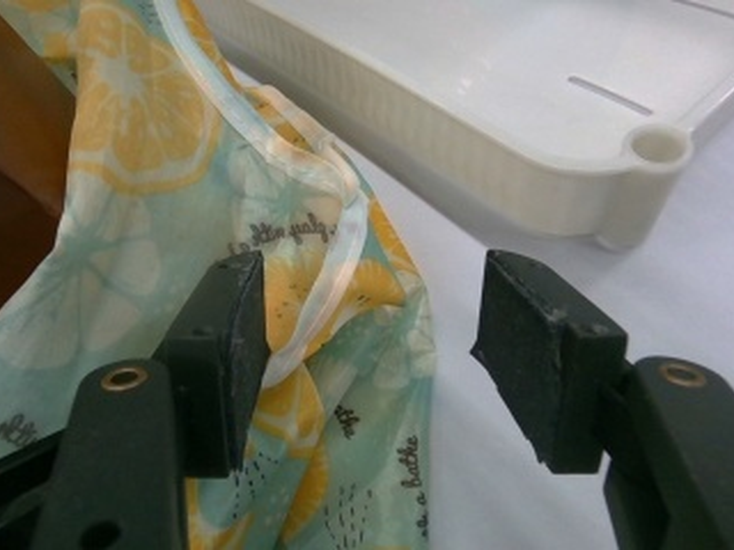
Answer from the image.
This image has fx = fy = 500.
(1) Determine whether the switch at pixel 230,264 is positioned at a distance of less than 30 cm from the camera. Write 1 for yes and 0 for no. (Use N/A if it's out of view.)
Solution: N/A
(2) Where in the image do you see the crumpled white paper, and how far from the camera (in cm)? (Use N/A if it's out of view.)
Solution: N/A
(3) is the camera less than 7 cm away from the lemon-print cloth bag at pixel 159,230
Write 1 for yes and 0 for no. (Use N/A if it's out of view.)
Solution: 0
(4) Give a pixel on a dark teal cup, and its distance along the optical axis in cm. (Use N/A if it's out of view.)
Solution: N/A
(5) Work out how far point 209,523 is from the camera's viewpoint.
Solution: about 9.5 cm
